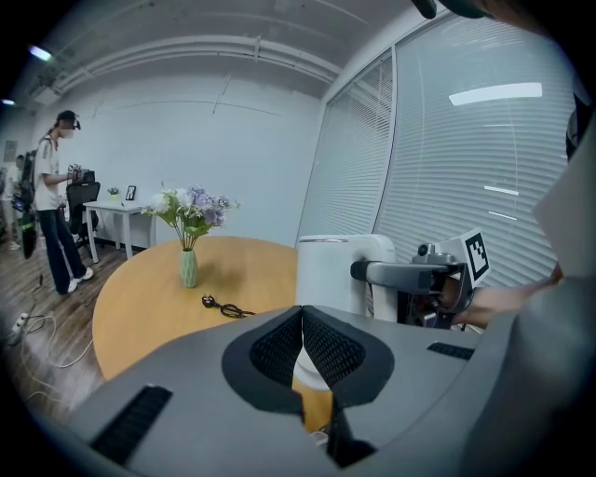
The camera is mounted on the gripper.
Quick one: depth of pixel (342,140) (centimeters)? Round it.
It's about 105 centimeters away.
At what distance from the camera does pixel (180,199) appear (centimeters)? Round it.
Depth: 30 centimeters.
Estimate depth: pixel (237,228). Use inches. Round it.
Estimated at 65 inches.
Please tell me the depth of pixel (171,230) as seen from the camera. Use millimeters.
Estimated at 1491 millimeters.
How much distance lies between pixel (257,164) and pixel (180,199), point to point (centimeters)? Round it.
The distance is about 149 centimeters.
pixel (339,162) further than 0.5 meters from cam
Yes
